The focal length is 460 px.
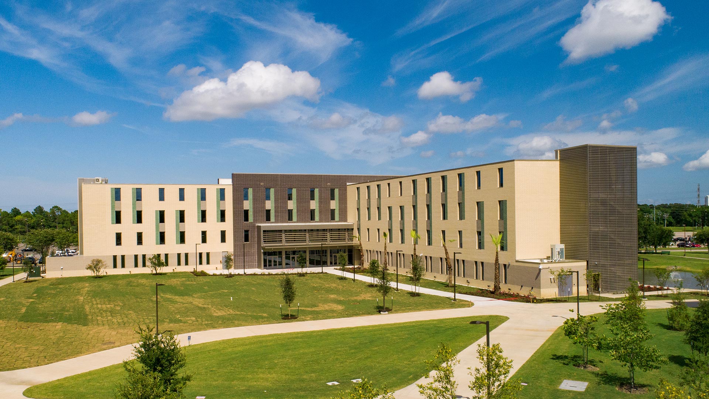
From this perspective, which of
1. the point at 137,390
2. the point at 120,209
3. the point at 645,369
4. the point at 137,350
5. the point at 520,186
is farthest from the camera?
the point at 120,209

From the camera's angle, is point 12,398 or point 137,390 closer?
point 137,390

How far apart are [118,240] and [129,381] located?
54.9 metres

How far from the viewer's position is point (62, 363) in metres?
26.8

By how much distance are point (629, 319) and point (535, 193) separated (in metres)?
23.9

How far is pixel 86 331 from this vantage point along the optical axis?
111ft

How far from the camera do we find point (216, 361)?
85.9 ft

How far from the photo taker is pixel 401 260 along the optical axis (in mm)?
65062

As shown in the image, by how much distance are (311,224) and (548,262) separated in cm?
3747

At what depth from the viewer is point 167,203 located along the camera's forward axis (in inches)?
2611

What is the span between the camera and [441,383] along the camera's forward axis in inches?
611

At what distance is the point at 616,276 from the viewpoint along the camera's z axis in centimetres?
4628

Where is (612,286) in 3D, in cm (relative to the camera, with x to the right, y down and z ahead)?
(2610, 875, 4609)

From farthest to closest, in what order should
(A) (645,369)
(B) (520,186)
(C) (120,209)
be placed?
(C) (120,209) > (B) (520,186) > (A) (645,369)

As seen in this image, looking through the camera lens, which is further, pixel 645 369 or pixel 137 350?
pixel 645 369

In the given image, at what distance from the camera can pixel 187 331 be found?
33.7 m

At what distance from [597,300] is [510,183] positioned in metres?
13.6

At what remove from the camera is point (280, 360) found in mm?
26234

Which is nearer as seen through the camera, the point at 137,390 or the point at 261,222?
the point at 137,390

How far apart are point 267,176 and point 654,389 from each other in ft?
193

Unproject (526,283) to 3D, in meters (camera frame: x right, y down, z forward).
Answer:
(16.91, 8.27, 44.88)

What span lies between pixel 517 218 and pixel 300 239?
116 ft

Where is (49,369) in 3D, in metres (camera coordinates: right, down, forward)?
(-17.28, 9.61, 25.83)
